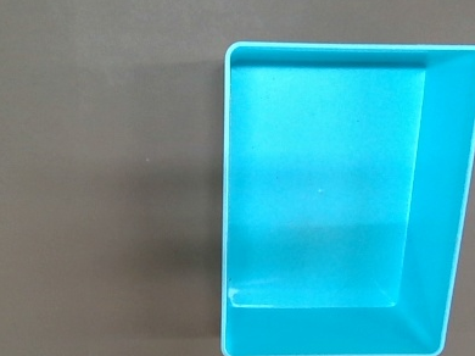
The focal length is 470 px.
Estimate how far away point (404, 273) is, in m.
0.579
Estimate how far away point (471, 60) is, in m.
0.439
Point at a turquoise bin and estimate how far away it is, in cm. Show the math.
Location: (351, 139)
Edges: (223, 200), (465, 203)
Apparent size = sqrt((465 - 223)**2 + (203 - 200)**2) = 242 px
Physical size ~ 25.7 cm
Distance = focal length * physical size / apparent size = 470 * 25.7 / 242 = 49.9 cm
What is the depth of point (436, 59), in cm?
48.3
